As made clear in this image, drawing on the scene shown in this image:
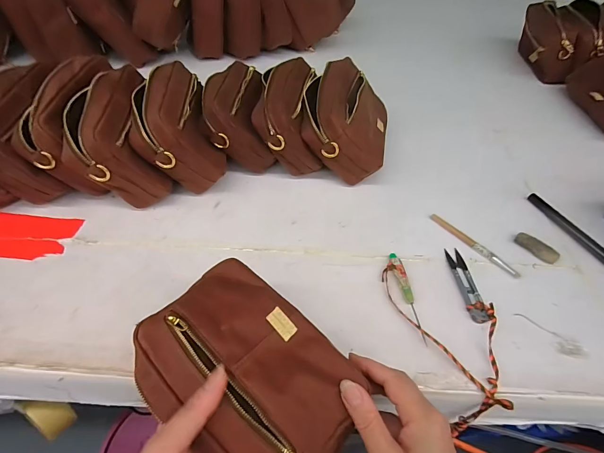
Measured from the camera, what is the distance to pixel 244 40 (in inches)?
29.93

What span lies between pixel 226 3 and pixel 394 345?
736 mm

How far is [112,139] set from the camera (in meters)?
0.40

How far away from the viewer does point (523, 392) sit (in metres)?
0.33

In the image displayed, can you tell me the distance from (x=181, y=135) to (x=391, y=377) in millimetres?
360

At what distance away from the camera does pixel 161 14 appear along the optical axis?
65.9 centimetres

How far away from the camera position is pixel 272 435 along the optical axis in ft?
0.81

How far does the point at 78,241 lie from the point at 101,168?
10.3 cm

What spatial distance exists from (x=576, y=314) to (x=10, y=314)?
0.63 meters

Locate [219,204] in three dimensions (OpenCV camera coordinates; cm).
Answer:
(-11.7, -3.0, 47.7)

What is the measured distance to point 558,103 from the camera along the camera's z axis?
2.481 ft

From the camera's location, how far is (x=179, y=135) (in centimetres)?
42.3

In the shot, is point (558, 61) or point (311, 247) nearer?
point (311, 247)

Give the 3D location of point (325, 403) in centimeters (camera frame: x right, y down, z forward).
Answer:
(1.8, 13.6, 26.1)

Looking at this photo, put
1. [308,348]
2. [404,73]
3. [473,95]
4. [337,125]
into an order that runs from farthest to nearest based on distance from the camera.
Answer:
1. [404,73]
2. [473,95]
3. [337,125]
4. [308,348]

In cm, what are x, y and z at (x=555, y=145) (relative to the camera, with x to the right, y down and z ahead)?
(51.7, -16.6, 69.1)

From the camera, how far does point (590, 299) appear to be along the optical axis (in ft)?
1.32

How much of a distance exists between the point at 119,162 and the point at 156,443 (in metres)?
0.32

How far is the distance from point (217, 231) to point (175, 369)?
210mm

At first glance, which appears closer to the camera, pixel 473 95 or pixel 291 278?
pixel 291 278

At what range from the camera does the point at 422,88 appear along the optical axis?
3.173ft

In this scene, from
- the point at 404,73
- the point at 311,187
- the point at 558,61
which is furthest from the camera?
the point at 404,73
